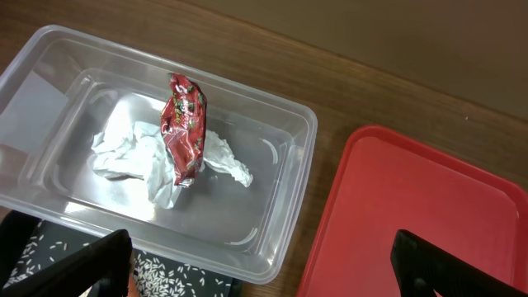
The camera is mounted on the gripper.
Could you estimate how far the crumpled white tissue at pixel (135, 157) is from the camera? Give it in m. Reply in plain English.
Relative to the camera, the crumpled white tissue at pixel (135, 157) sits at a depth of 0.330 meters.

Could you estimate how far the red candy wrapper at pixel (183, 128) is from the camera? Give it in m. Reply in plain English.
Relative to the camera, the red candy wrapper at pixel (183, 128) sits at a depth of 0.313 meters.

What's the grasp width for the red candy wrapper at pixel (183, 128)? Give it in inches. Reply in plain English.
To grasp the red candy wrapper at pixel (183, 128), the gripper must open about 2.1 inches.

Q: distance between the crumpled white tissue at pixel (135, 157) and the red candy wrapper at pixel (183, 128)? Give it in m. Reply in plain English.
The crumpled white tissue at pixel (135, 157) and the red candy wrapper at pixel (183, 128) are 0.075 meters apart.

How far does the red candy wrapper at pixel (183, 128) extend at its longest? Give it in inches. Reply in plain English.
The object referred to as the red candy wrapper at pixel (183, 128) is roughly 4.9 inches long.

